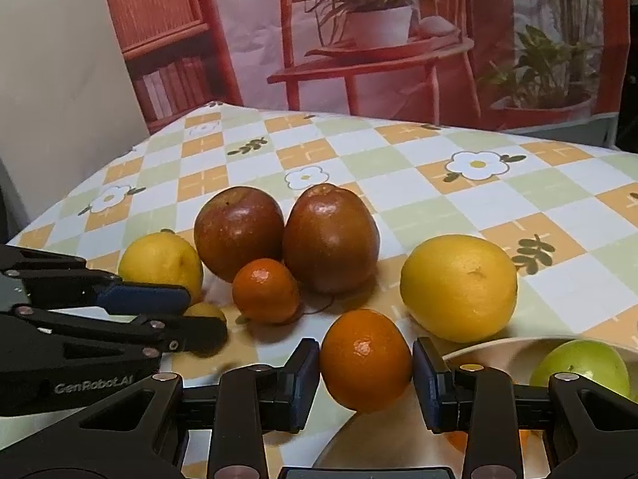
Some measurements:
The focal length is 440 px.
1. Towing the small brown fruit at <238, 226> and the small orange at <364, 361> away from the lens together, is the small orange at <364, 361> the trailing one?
yes
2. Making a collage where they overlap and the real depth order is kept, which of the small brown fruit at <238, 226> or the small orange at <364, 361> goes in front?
the small orange
